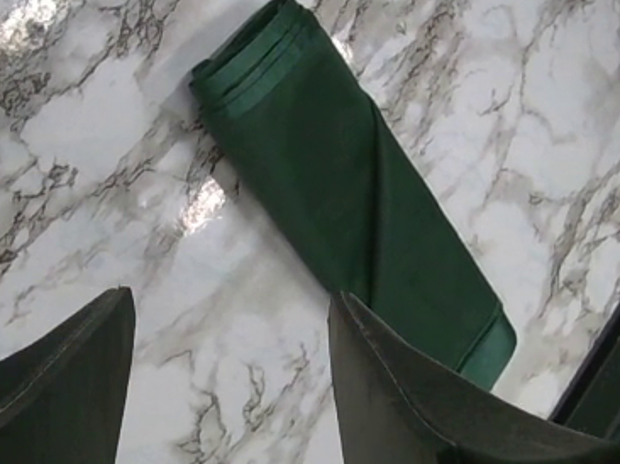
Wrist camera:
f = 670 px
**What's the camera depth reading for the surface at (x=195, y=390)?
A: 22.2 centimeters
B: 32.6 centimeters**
B: 32.6 centimeters

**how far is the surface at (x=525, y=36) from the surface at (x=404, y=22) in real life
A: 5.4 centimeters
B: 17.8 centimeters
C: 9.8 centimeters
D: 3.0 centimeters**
C: 9.8 centimeters

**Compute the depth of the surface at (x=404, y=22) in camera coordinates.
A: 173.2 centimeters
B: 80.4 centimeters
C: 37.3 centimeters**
C: 37.3 centimeters

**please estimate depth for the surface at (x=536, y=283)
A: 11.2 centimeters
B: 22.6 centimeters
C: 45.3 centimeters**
C: 45.3 centimeters

